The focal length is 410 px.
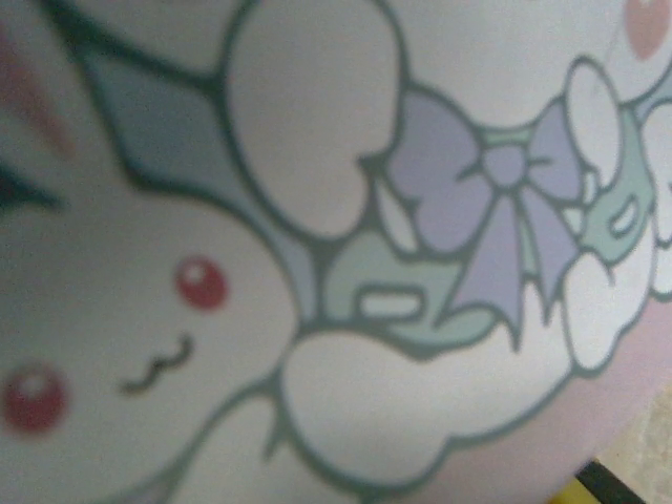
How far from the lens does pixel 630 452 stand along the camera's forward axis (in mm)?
246

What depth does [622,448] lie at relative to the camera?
0.238 meters

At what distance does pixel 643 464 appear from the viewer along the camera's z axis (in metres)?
0.259

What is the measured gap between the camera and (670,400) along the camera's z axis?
0.274 metres
